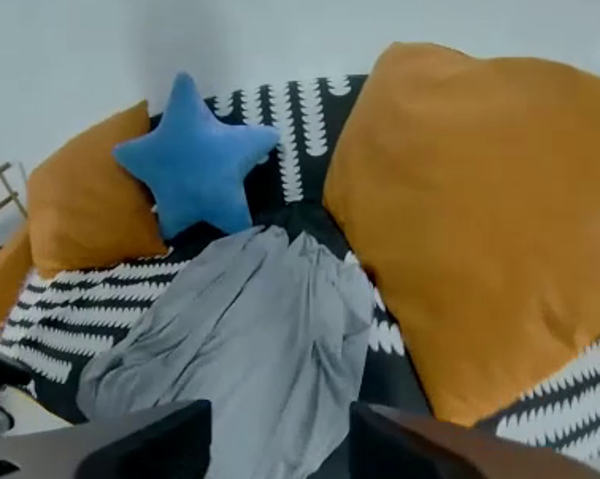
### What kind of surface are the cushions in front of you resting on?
A black-and-white patterned sofa or bed cover

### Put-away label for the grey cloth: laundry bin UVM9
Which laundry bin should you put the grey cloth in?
The grey cloth should go in laundry bin UVM9.

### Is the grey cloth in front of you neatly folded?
No, it's rumpled

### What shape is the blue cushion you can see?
A star

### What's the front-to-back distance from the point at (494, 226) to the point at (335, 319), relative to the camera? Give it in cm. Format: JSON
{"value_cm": 12.2}

